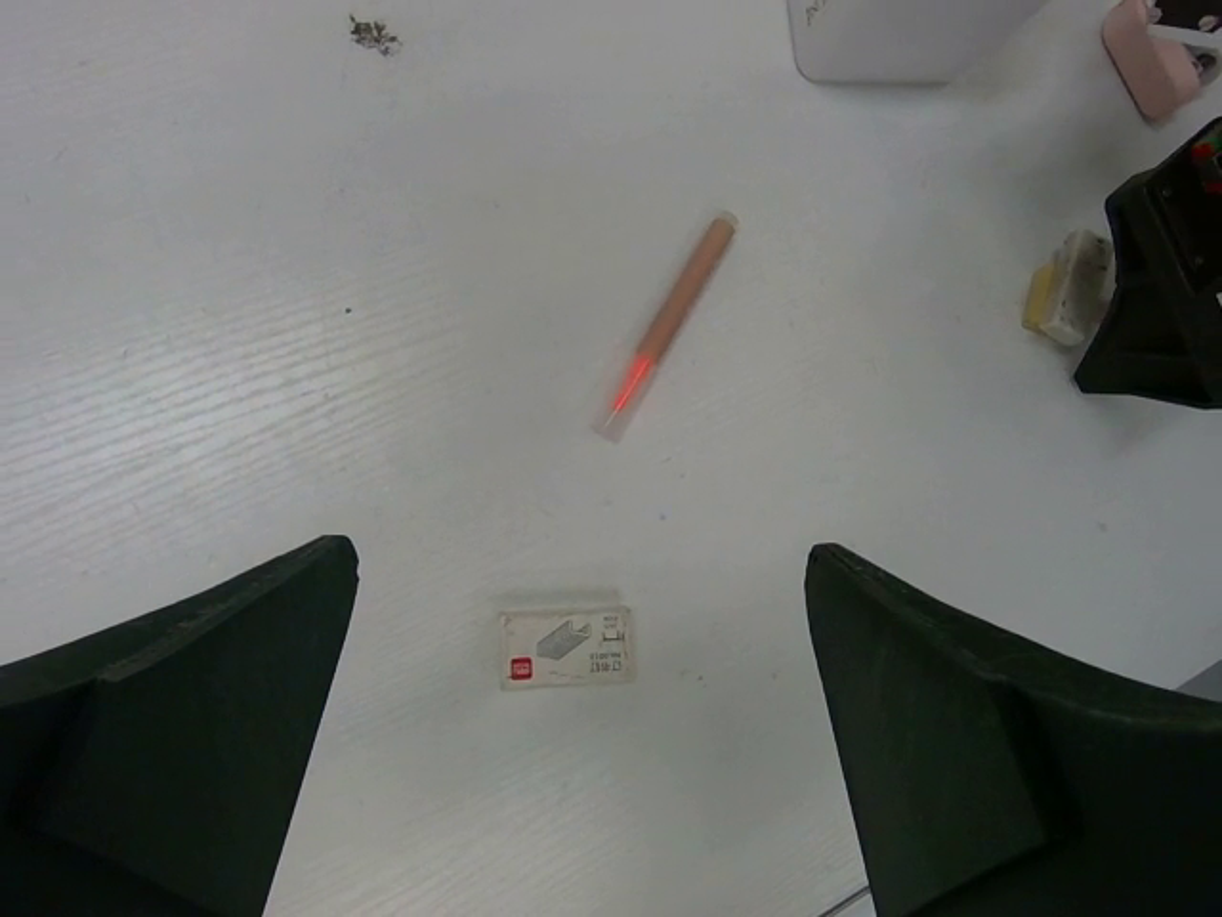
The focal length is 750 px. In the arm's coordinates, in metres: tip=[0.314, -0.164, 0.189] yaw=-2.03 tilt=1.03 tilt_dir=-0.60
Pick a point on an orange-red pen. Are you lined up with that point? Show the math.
Orange-red pen: pixel (669, 325)
Where the gripper would land if lowered vertically: (499, 560)
Error right in the image ≈ 0.072 m
Error up in the image ≈ 0.103 m
Image right, in the arm's axes = (cos(yaw), sin(yaw)) = (cos(-2.03), sin(-2.03)) = (-0.443, -0.896)
Image up, in the arm's axes = (-sin(yaw), cos(yaw)) = (0.896, -0.443)
Move = error right * image right + error up * image up = 0.072 * (-0.443, -0.896) + 0.103 * (0.896, -0.443) = (0.060, -0.110) m
Target = tip + move = (0.314, -0.164) + (0.060, -0.110) = (0.374, -0.274) m
Distance to move = sqrt(0.060^2 + (-0.110)^2) = 0.125 m
Lined up (within 0.02 m)? 0.125 >= 0.02, so no
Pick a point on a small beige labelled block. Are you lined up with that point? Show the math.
Small beige labelled block: pixel (568, 648)
Where the gripper would land if lowered vertically: (499, 560)
Error right in the image ≈ 0.028 m
Error up in the image ≈ -0.035 m
Image right, in the arm's axes = (cos(yaw), sin(yaw)) = (cos(-2.03), sin(-2.03)) = (-0.443, -0.896)
Image up, in the arm's axes = (-sin(yaw), cos(yaw)) = (0.896, -0.443)
Move = error right * image right + error up * image up = 0.028 * (-0.443, -0.896) + (-0.035) * (0.896, -0.443) = (-0.044, -0.010) m
Target = tip + move = (0.314, -0.164) + (-0.044, -0.010) = (0.270, -0.174) m
Distance to move = sqrt((-0.044)^2 + (-0.010)^2) = 0.045 m
Lined up (within 0.02 m)? 0.045 >= 0.02, so no
